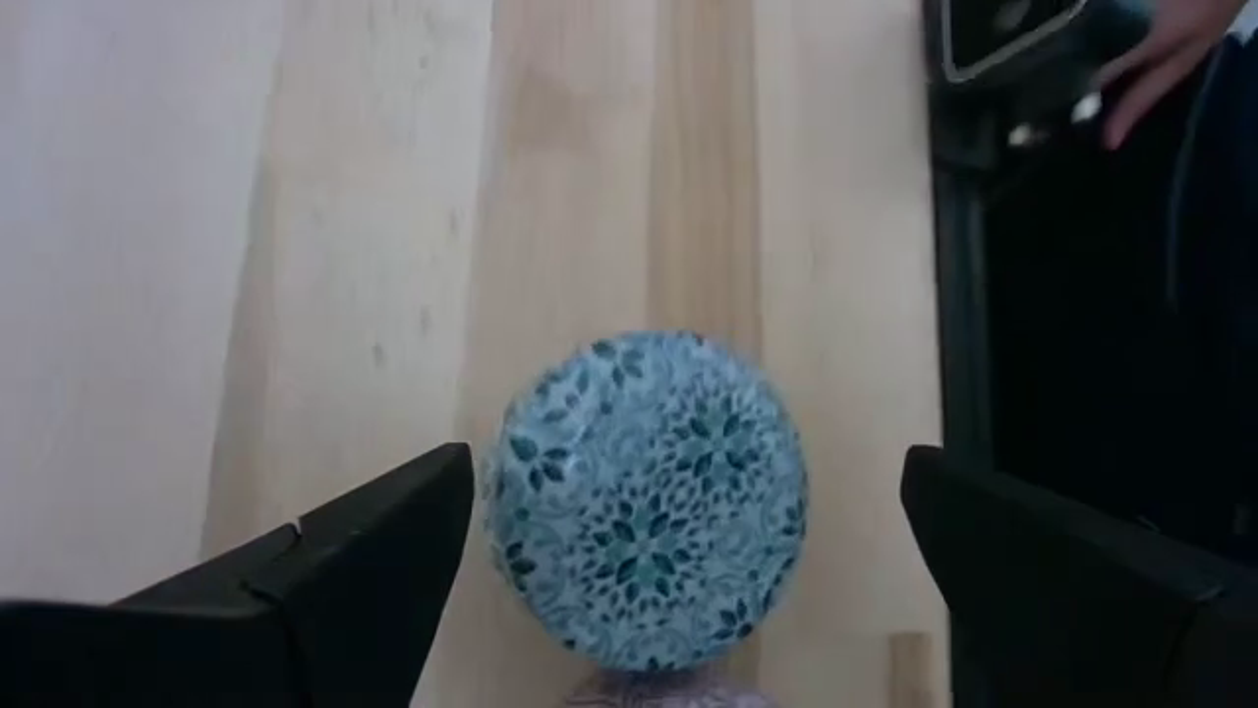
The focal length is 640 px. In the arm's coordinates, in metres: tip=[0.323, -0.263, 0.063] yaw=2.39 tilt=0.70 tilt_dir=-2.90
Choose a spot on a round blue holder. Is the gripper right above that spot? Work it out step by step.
Round blue holder: at (649, 490)
Where the gripper would land: (687, 471)
Offset right in the image: about -0.007 m
Offset up in the image: about -0.004 m
Image right, in the arm's axes = (cos(yaw), sin(yaw)) = (cos(2.39), sin(2.39)) = (-0.731, 0.683)
Image up, in the arm's axes = (-sin(yaw), cos(yaw)) = (-0.683, -0.731)
Move = offset right * image right + offset up * image up = -0.007 * (-0.731, 0.683) + (-0.004) * (-0.683, -0.731) = (0.008, -0.002) m
Target = tip + move = (0.323, -0.263) + (0.008, -0.002) = (0.331, -0.265) m
Distance to move = sqrt(0.008^2 + (-0.002)^2) = 0.008 m
Lined up (within 0.02 m)? 0.008 < 0.02, so yes
